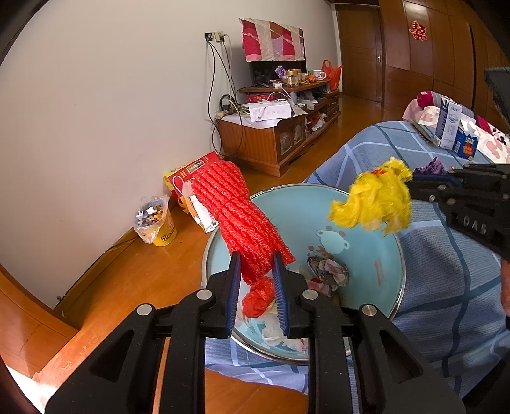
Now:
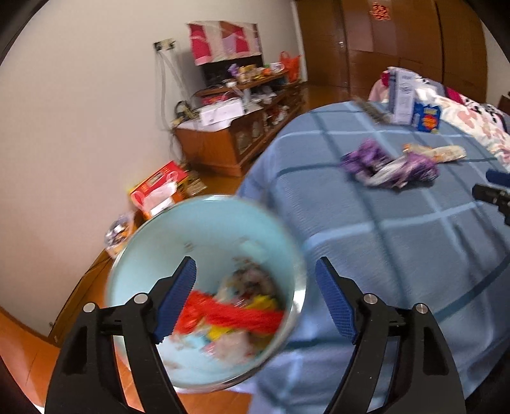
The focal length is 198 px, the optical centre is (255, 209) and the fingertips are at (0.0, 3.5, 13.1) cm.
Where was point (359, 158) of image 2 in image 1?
[430, 172]
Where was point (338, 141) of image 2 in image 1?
[403, 156]
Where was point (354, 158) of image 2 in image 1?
[426, 172]
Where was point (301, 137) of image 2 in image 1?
[377, 147]
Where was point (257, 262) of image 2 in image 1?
[332, 252]
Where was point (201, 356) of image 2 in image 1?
[265, 340]
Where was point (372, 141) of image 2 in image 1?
[439, 161]
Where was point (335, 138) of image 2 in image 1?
[401, 152]
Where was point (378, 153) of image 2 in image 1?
[441, 171]
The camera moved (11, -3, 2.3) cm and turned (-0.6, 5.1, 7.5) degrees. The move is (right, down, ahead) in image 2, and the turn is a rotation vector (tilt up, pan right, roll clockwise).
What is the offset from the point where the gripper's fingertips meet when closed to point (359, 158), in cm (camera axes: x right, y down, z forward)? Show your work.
In image 1: (430, 172)
Lens distortion: too large to triangulate
Depth by eye ≈ 21.1 cm
Right of the camera ≈ 12.7 cm
Down from the camera ≈ -6.3 cm
Offset = (right, down, depth) − fingertips = (12.7, -6.3, 21.1) − (0.0, 3.5, 13.1) = (12.7, -9.8, 8.0) cm
If I closed now, would that point be between the fingertips? no
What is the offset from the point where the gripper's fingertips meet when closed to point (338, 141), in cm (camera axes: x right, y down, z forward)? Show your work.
In image 1: (403, 156)
Lens distortion: too large to triangulate
Depth by eye ≈ 28.6 cm
Right of the camera ≈ 13.3 cm
Down from the camera ≈ -11.0 cm
Offset = (right, down, depth) − fingertips = (13.3, -11.0, 28.6) − (0.0, 3.5, 13.1) = (13.3, -14.5, 15.5) cm
If I closed now, would that point be between the fingertips? no
